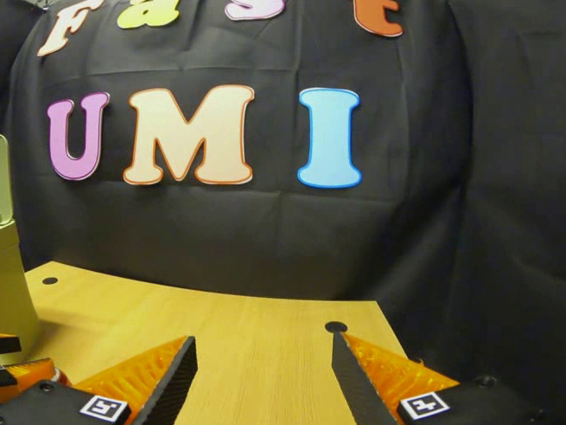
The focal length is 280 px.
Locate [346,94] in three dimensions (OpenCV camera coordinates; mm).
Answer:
(175, -355, 660)

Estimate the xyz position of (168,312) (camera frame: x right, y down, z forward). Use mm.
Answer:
(-284, 286, 602)

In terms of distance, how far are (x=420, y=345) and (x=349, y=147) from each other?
2.558 feet

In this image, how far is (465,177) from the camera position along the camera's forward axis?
681 mm

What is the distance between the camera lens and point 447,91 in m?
0.649

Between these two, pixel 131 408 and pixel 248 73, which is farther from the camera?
pixel 248 73

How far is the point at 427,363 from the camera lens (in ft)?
2.409

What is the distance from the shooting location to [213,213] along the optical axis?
0.702 metres

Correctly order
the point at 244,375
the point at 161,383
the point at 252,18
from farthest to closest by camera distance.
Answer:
the point at 252,18 → the point at 244,375 → the point at 161,383

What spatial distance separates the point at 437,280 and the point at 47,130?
4.566 feet

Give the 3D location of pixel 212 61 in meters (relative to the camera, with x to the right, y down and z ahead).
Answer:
(-0.193, -0.485, 0.652)

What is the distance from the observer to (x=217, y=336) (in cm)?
53.6

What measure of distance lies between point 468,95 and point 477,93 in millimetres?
35

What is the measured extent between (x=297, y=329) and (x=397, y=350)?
0.795ft

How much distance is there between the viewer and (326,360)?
0.477 m

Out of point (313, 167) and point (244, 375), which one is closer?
point (244, 375)

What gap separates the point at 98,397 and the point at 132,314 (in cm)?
61.8

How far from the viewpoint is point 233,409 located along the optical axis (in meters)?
0.325

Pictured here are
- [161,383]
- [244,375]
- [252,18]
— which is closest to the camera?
[161,383]

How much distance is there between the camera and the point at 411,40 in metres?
0.642

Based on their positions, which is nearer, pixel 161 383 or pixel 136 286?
pixel 161 383

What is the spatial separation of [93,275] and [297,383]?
726 millimetres

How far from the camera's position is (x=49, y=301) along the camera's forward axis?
0.504m
